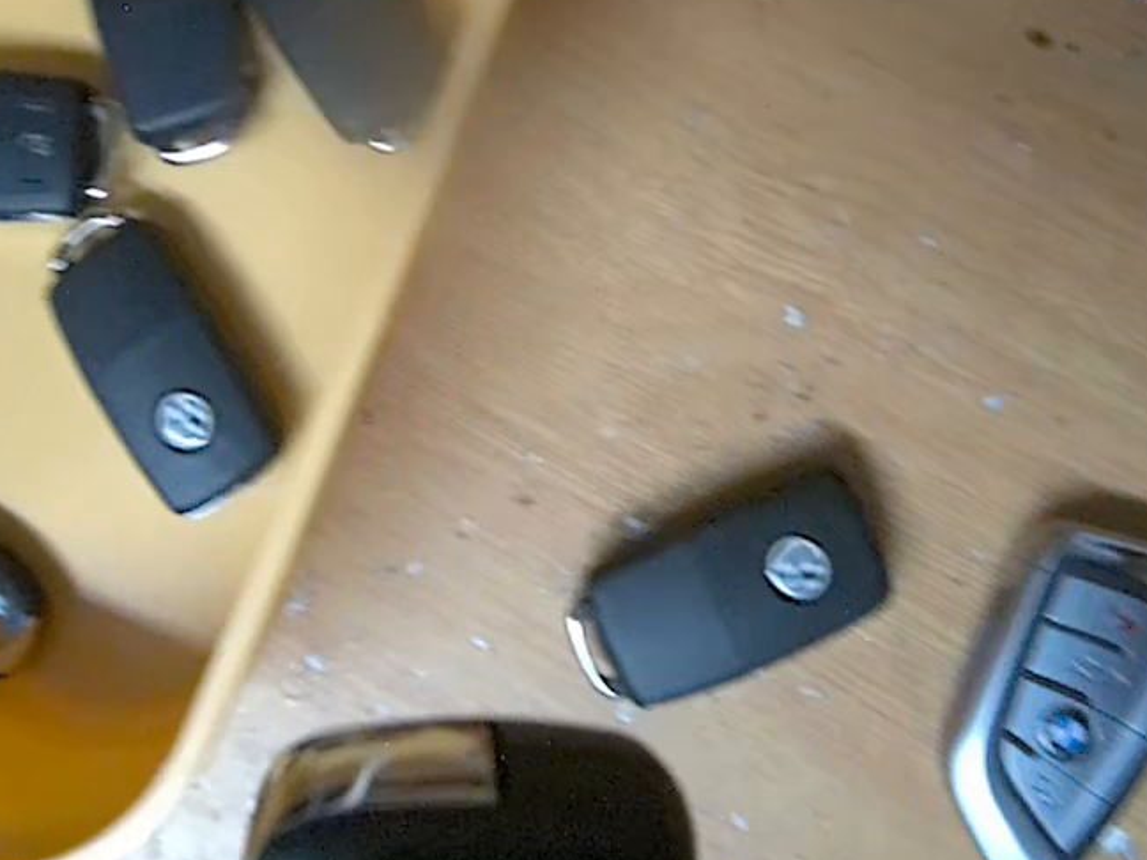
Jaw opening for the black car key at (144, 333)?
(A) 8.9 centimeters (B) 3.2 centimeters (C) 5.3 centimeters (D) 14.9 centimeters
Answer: (B) 3.2 centimeters
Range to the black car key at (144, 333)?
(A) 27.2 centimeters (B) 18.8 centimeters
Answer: (A) 27.2 centimeters
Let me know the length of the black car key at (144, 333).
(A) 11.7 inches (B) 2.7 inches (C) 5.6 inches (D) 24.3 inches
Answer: (B) 2.7 inches
